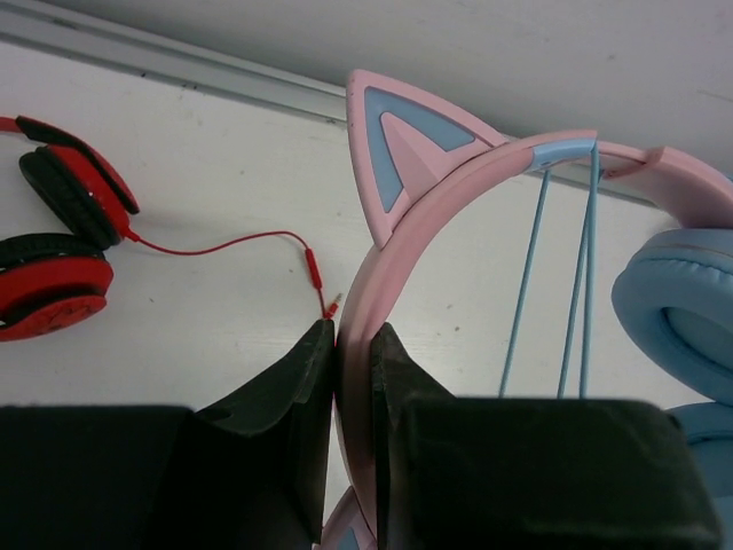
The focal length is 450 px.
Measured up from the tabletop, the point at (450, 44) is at 8.1 cm.
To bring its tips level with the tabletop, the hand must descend 30.2 cm.
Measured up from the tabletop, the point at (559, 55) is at 11.7 cm.
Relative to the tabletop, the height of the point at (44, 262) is 8.5 cm.
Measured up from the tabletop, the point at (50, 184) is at 8.4 cm.
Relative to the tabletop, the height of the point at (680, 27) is 19.5 cm.
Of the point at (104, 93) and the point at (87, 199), the point at (104, 93) is lower.
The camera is 44.4 cm above the tabletop.
